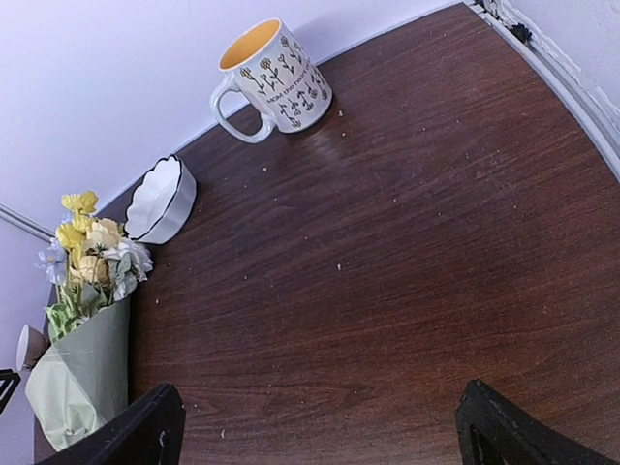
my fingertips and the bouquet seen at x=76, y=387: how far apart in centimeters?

The gap is 36.1 centimetres.

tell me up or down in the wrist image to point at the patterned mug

Go up to aim at the patterned mug.

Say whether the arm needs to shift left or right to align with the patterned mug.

For the patterned mug, it's left.

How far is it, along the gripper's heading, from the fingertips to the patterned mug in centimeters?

27.4 centimetres or so.

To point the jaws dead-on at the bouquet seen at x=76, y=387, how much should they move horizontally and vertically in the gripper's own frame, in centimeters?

Move 28.0 centimetres left and 19.3 centimetres down.

